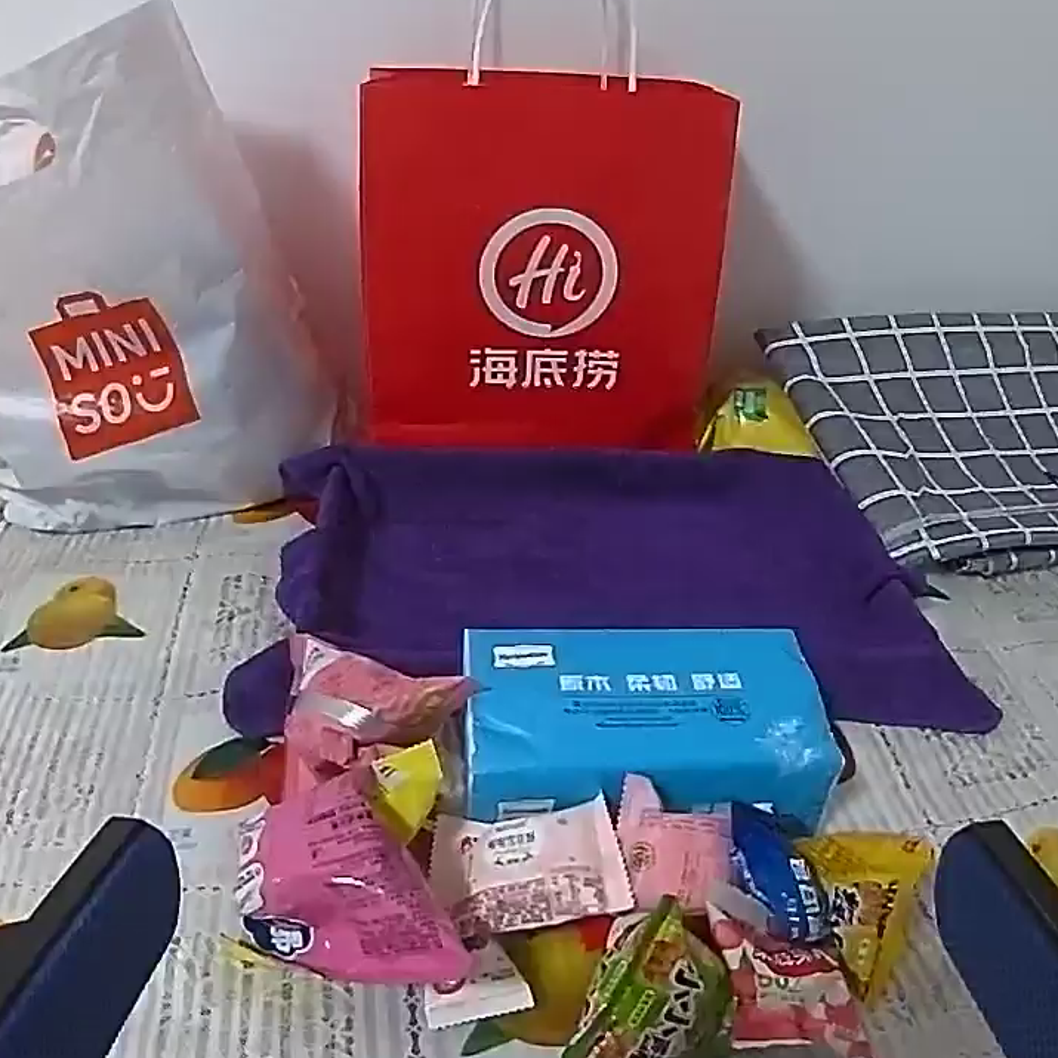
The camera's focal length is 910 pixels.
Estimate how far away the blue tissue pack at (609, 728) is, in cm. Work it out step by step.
Actual size ~ 15.1 cm
Edge pixels: (468, 728), (830, 728)
Apparent size = 830 - 468 = 362 px
Distance from the camera = focal length * actual size / apparent size = 910 * 15.1 / 362 = 38.0 cm
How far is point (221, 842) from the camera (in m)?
0.36
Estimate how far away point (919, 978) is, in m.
0.33
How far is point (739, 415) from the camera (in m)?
0.64
